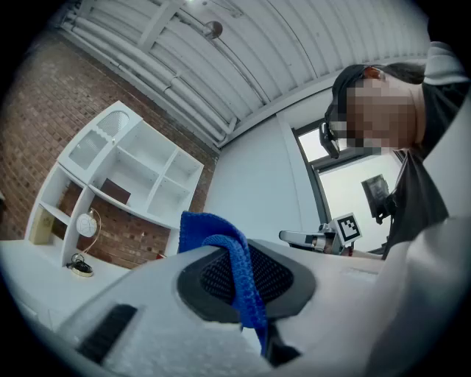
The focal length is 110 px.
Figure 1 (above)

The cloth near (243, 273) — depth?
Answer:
7.9 cm
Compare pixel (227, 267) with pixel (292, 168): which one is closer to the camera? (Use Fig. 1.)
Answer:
pixel (227, 267)
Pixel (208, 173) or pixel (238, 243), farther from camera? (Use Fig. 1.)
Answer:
pixel (208, 173)
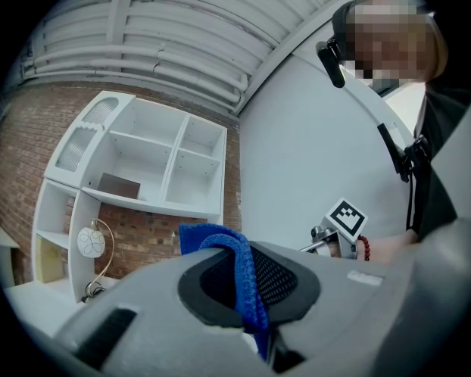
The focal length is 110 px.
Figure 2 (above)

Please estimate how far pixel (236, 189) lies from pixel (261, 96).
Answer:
115.5 cm
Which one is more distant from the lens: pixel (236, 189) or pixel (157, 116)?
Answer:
pixel (236, 189)
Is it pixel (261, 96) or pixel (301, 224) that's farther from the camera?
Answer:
pixel (261, 96)
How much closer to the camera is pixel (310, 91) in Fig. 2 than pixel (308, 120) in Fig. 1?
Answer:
68.6 cm
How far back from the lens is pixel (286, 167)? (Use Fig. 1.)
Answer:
87.4 cm
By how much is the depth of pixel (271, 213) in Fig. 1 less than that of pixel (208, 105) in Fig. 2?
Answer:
51.5 cm
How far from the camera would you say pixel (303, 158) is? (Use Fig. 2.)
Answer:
59.8 cm
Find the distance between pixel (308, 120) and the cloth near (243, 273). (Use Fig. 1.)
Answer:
183.0 cm
